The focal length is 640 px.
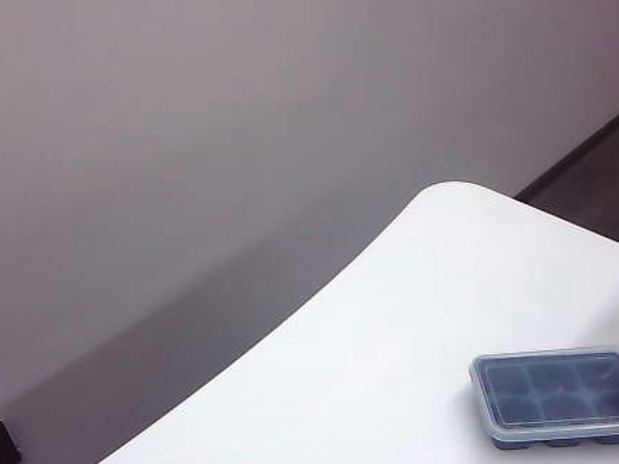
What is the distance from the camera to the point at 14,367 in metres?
0.780

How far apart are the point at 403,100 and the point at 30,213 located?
2.177 ft

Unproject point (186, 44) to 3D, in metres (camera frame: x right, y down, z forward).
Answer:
(-0.145, -0.221, 0.766)

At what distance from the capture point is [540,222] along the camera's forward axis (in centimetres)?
63.9

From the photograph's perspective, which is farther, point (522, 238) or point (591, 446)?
point (522, 238)

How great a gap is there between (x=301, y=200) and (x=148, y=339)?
1.072 feet

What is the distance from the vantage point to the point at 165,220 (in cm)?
85.2

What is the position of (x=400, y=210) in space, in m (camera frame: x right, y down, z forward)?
(0.182, -0.043, 1.280)

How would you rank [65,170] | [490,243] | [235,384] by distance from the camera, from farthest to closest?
[65,170] → [490,243] → [235,384]

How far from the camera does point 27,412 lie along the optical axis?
0.820 metres

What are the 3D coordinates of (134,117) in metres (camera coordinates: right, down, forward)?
(-0.205, -0.134, 0.756)

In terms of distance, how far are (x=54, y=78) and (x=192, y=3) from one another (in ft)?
0.605

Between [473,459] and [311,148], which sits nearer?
[473,459]

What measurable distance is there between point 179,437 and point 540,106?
1318 mm

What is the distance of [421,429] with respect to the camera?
454 millimetres

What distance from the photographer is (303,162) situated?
1.006 m

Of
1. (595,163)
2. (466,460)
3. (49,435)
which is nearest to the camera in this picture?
(466,460)

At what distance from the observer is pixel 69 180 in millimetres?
729

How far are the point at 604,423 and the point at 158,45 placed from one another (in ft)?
1.950

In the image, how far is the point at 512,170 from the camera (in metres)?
1.568

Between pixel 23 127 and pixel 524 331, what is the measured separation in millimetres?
528

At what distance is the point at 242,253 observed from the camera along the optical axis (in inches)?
38.99
